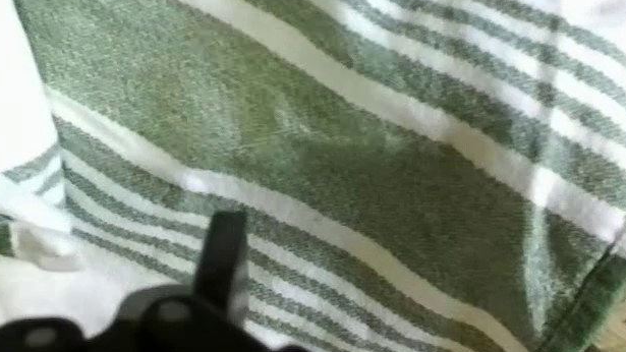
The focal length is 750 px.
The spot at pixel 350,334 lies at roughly 31 centimetres from the camera.
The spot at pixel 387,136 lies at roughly 26 centimetres from the camera.
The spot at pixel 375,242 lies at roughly 29 centimetres from the camera.
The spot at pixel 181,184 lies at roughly 30 centimetres from the camera.
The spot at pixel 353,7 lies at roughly 25 centimetres from the camera.
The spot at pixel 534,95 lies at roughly 24 centimetres from the camera.
